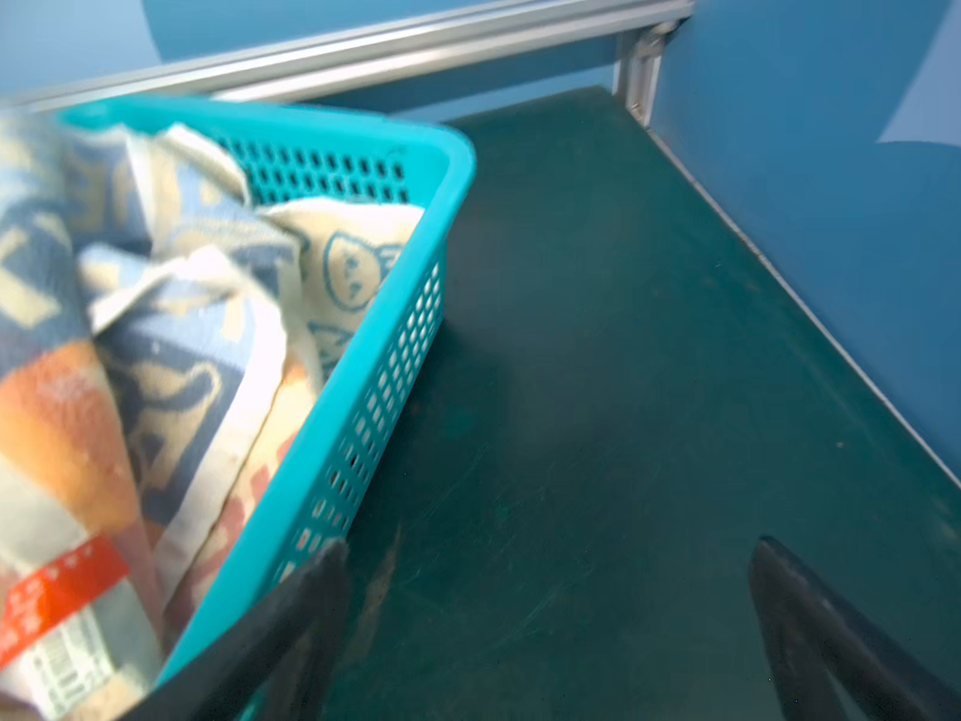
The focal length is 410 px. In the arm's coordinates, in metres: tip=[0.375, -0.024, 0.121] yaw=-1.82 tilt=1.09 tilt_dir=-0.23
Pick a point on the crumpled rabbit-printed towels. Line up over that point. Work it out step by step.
Crumpled rabbit-printed towels: pixel (166, 350)
Spot straight below the gripper: (544, 606)
Gap right in the picture ≈ -0.151 m
Gap up in the picture ≈ 0.078 m
Picture right, in the arm's axes = (cos(yaw), sin(yaw)) = (cos(-1.82), sin(-1.82)) = (-0.247, -0.969)
Picture up, in the arm's axes = (-sin(yaw), cos(yaw)) = (0.969, -0.247)
Move = gap right × picture right + gap up × picture up = -0.151 × (-0.247, -0.969) + 0.078 × (0.969, -0.247) = (0.113, 0.127) m
New position = tip + move = (0.375, -0.024) + (0.113, 0.127) = (0.488, 0.103) m
Length of the move = √(0.113² + 0.127²) = 0.170 m
Lined up already (within 0.02 m)? 0.170 ≥ 0.02, so no
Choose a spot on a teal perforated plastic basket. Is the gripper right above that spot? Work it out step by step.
Teal perforated plastic basket: pixel (334, 122)
Spot straight below the gripper: (544, 606)
Gap right in the picture ≈ -0.111 m
Gap up in the picture ≈ 0.209 m
Picture right, in the arm's axes = (cos(yaw), sin(yaw)) = (cos(-1.82), sin(-1.82)) = (-0.247, -0.969)
Picture up, in the arm's axes = (-sin(yaw), cos(yaw)) = (0.969, -0.247)
Move = gap right × picture right + gap up × picture up = -0.111 × (-0.247, -0.969) + 0.209 × (0.969, -0.247) = (0.230, 0.056) m
New position = tip + move = (0.375, -0.024) + (0.230, 0.056) = (0.605, 0.032) m
Length of the move = √(0.230² + 0.056²) = 0.237 m
Lined up (within 0.02 m)? 0.237 ≥ 0.02, so no
